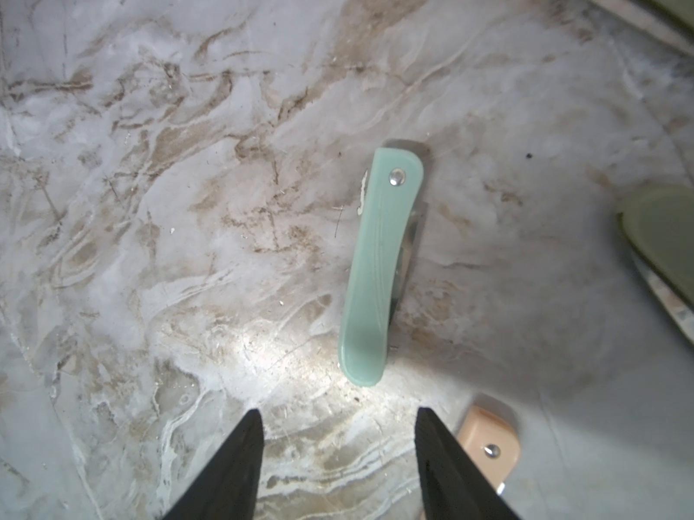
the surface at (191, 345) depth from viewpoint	16.4 cm
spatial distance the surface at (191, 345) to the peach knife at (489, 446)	15.5 cm
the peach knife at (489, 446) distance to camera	12.0 cm
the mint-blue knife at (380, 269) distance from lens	13.3 cm
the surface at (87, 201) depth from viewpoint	17.8 cm
